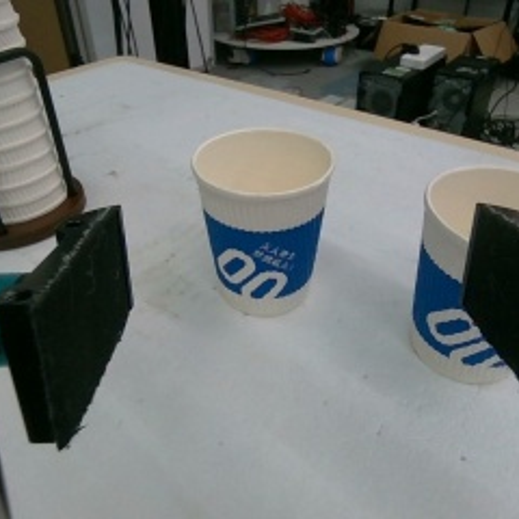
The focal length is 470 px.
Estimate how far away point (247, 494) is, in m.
0.200
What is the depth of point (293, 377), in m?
0.247
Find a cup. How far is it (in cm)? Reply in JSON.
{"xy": [260, 167], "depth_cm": 28.5}
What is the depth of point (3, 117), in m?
0.307
